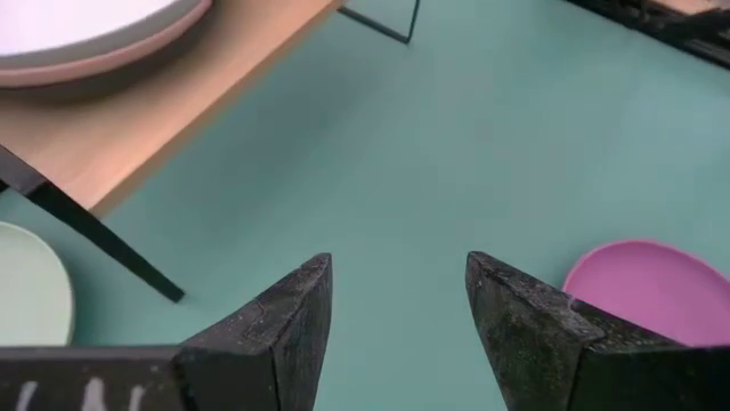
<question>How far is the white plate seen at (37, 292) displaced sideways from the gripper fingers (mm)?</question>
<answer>Left by 273 mm.</answer>
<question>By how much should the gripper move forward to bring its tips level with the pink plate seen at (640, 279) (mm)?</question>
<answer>Roughly 204 mm.</answer>
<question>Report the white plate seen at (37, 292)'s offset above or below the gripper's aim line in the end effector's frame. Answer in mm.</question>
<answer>Down by 106 mm.</answer>
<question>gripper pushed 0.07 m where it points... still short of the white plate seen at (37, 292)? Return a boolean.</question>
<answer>True</answer>
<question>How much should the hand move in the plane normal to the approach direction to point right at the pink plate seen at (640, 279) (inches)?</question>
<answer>Right by 9.6 in, down by 4.8 in.</answer>
